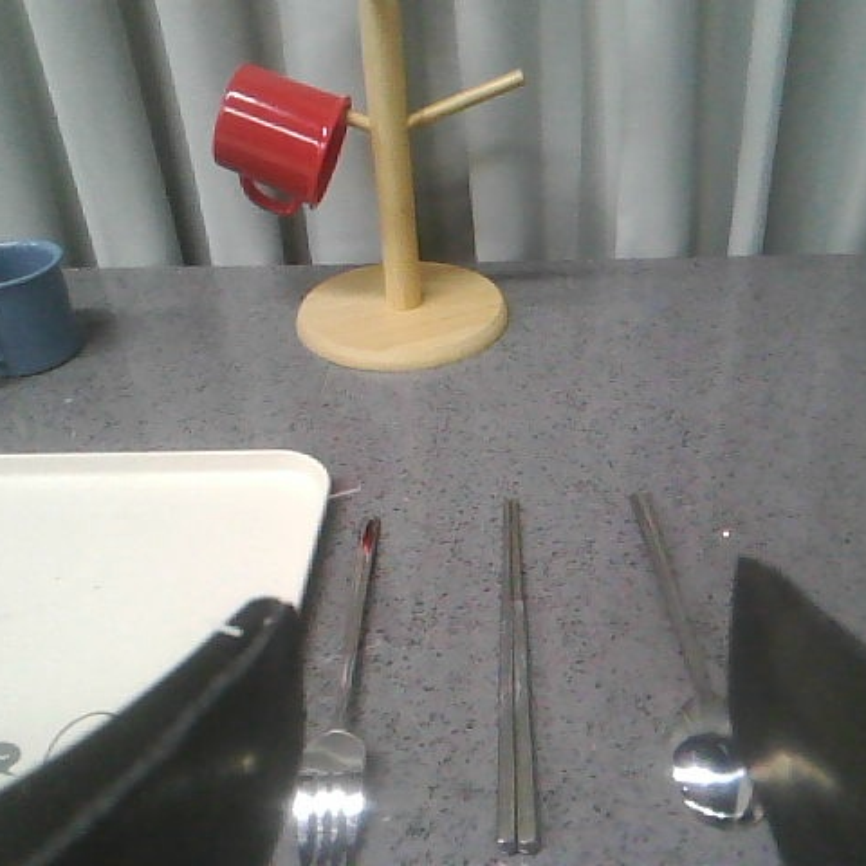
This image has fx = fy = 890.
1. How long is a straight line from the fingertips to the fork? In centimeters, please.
23.9 centimetres
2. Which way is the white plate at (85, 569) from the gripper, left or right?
Left
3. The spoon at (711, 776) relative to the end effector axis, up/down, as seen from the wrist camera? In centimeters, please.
Down by 17.2 centimetres
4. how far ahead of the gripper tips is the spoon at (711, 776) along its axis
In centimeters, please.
16.6 centimetres
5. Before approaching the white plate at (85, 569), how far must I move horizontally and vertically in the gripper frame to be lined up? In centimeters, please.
Left by 20.4 centimetres; down by 14.8 centimetres
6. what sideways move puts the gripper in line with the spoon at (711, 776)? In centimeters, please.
Right by 7.3 centimetres
